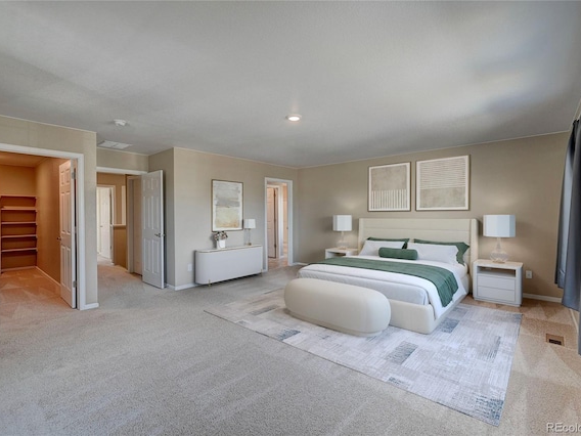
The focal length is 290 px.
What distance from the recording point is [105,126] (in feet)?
12.4

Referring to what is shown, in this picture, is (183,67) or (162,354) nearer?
(183,67)

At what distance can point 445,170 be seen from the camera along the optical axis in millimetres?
5190

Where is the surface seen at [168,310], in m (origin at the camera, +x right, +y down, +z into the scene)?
(-1.67, 1.27, 3.98)

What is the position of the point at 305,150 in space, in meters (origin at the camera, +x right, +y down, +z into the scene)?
(0.27, -1.23, 5.37)

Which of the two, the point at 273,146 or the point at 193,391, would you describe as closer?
the point at 193,391

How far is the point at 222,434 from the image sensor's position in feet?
5.79

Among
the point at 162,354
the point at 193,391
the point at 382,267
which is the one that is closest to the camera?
the point at 193,391

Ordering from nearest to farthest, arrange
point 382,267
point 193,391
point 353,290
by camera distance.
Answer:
1. point 193,391
2. point 353,290
3. point 382,267

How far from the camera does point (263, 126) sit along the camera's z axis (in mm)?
3828

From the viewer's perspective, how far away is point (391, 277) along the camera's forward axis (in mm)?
3538

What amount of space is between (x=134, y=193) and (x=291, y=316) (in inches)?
185

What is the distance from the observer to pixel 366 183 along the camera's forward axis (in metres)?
6.21

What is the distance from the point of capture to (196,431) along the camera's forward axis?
5.86 feet

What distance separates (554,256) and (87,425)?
18.8 ft

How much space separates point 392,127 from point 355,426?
11.1ft

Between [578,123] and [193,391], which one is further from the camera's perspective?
[578,123]

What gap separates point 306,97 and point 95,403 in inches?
120

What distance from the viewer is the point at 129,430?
179 cm

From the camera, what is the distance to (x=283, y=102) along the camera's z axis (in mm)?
3032

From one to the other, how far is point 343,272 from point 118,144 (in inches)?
162

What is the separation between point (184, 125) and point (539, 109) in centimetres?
416

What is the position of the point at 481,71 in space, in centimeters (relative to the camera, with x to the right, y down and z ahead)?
(154, -119, 239)
